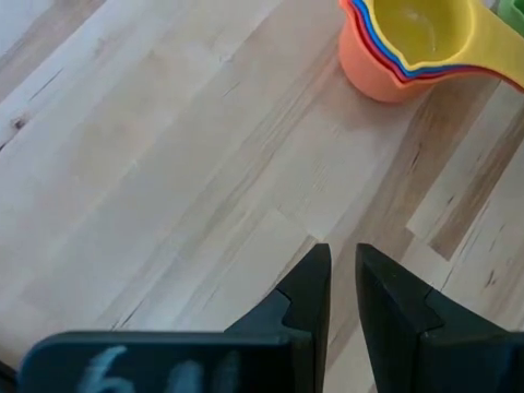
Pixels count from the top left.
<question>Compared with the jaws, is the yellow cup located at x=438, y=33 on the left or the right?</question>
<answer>For the yellow cup located at x=438, y=33, it's right.</answer>
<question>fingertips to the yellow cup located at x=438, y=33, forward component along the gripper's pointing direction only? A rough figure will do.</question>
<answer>18 cm or so.</answer>
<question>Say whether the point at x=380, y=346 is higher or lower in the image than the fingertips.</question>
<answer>The point at x=380, y=346 is lower in the image.</answer>
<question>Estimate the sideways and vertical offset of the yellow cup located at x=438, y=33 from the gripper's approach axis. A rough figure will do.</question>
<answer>Move the gripper 8 cm right and 8 cm up.</answer>
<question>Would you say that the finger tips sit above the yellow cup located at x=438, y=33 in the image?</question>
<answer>No.</answer>
